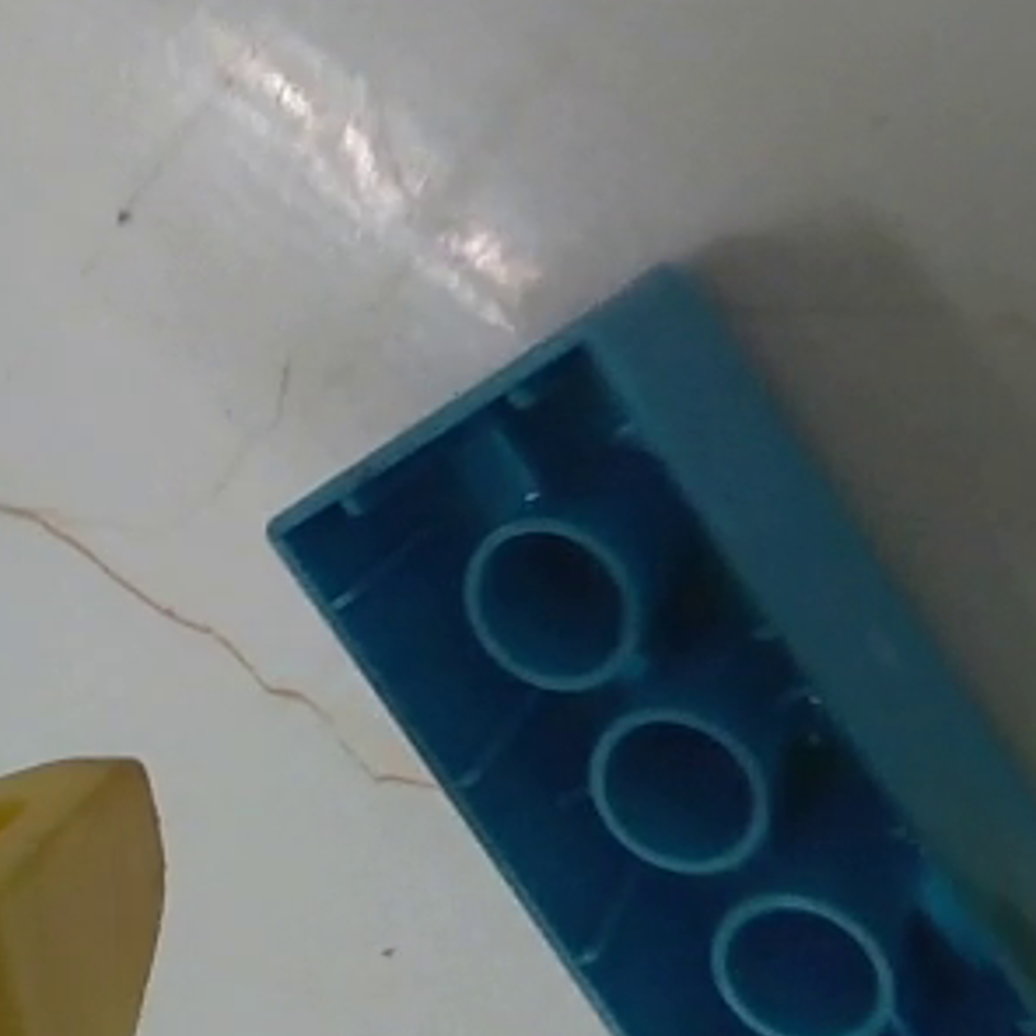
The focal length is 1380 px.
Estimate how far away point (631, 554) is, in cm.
9.4
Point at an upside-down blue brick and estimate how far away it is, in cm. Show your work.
Location: (705, 799)
Edges: (534, 916), (936, 648)
Apparent size = √((936 − 534)² + (916 − 648)²) = 483 px
Actual size ≈ 3.6 cm
Depth = focal length × actual size / apparent size = 1380 × 3.6 / 483 = 10.3 cm
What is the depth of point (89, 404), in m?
0.133
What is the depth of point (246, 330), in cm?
12.5
